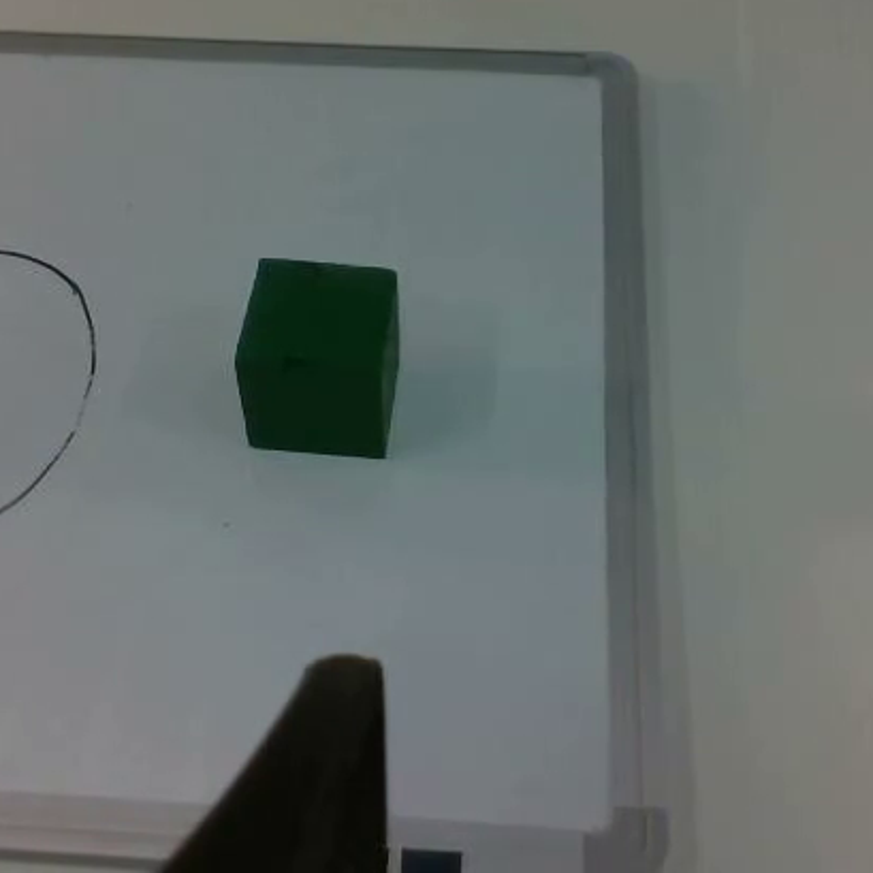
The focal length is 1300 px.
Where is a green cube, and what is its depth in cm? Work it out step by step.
Pixel: (319, 357)
Edge pixels: (308, 453), (325, 264)
Size in the image = sqrt((325 - 308)**2 + (453 - 264)**2) = 190 px
True size ~ 6.8 cm
Depth = focal length * true size / size in the image = 1300 * 6.8 / 190 = 46.5 cm
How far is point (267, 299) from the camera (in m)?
0.45
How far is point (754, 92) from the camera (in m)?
0.61
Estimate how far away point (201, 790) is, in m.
0.39
